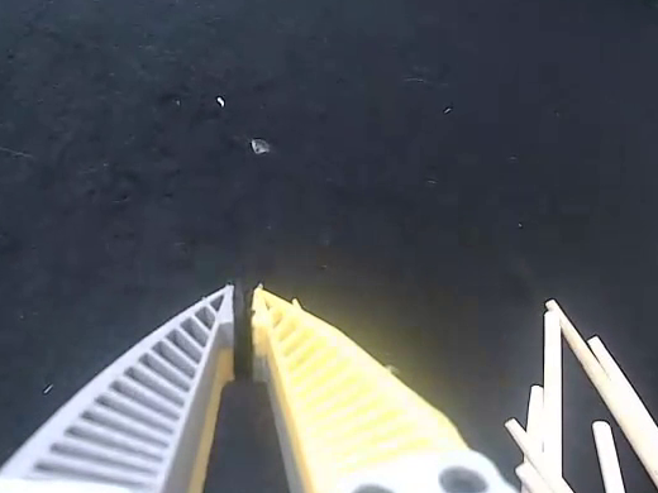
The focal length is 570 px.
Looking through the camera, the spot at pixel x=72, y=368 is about 18.1cm away.
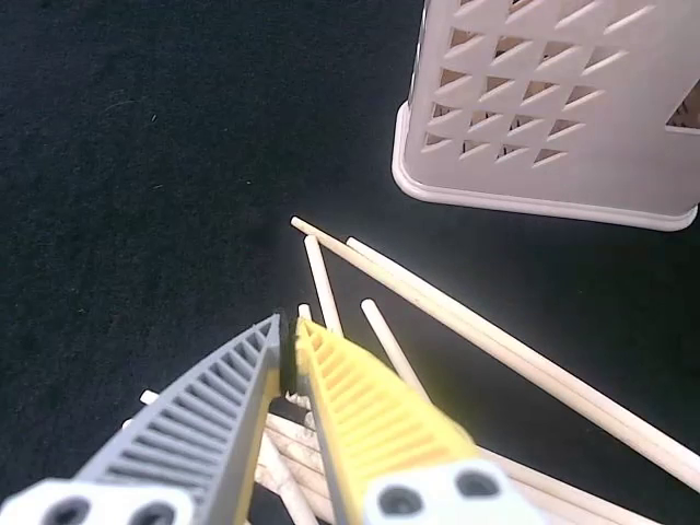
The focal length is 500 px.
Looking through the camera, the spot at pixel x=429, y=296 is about 20.9cm away.
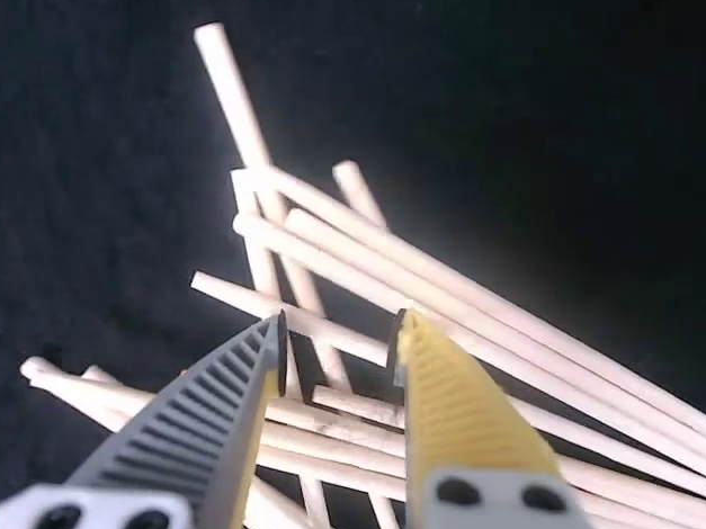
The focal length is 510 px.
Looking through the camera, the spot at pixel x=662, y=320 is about 14.2cm away.
